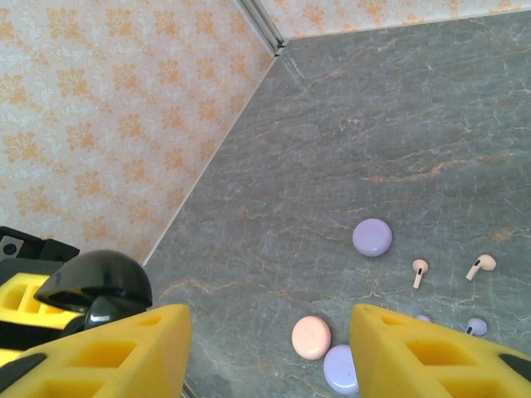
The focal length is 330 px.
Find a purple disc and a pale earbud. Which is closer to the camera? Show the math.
Purple disc: pixel (371, 235), depth ≈ 40.6 cm
Pale earbud: pixel (485, 261), depth ≈ 33.1 cm
Depths: 33.1 < 40.6
Answer: pale earbud
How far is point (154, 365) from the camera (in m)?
0.067
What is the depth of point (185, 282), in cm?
57.9
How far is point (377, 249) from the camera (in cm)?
39.5
